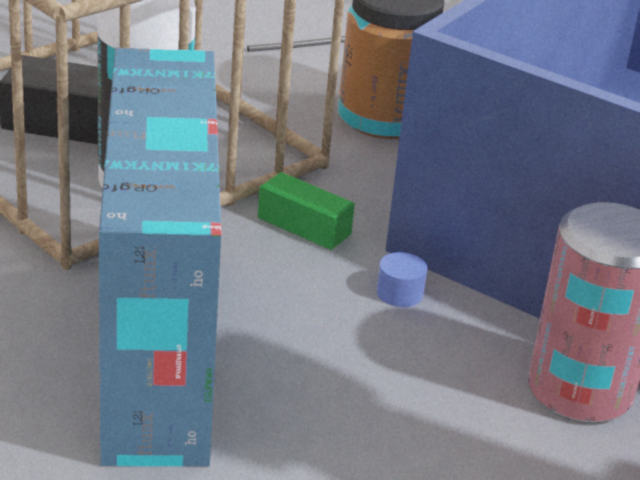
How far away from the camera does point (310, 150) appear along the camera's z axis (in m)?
1.10

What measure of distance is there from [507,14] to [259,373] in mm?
319

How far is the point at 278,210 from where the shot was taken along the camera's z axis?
1.01 meters

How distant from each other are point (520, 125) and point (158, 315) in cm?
28.2

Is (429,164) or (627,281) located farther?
(429,164)

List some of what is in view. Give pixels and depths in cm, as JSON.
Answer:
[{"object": "box", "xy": [159, 260], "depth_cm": 72.9}, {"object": "can", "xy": [591, 316], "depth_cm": 82.3}]

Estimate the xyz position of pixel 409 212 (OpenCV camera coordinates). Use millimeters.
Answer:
(61, -19, 981)

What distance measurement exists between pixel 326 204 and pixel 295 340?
0.12m

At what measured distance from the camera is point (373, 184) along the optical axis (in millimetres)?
1083

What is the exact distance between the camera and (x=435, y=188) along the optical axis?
959mm

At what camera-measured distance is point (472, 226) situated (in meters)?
0.95

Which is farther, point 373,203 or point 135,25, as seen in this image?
point 373,203

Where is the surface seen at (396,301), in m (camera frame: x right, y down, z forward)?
(0.051, 0.041, 0.952)

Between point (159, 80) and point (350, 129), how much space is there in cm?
32.0

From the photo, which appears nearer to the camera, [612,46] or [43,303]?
[43,303]

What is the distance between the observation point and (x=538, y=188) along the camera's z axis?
912 millimetres

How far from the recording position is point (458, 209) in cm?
95.6

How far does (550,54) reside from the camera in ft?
3.63
